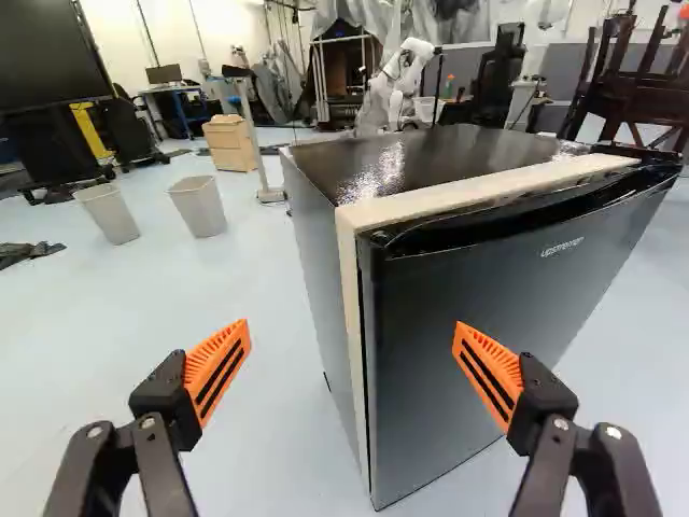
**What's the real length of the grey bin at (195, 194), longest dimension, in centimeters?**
roughly 43.3 centimeters

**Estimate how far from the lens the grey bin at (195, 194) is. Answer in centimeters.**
roughly 169.6 centimeters

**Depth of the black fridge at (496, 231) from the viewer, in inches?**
roughly 9.7 inches

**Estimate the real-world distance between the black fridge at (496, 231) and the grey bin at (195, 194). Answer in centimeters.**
roughly 193.7 centimeters

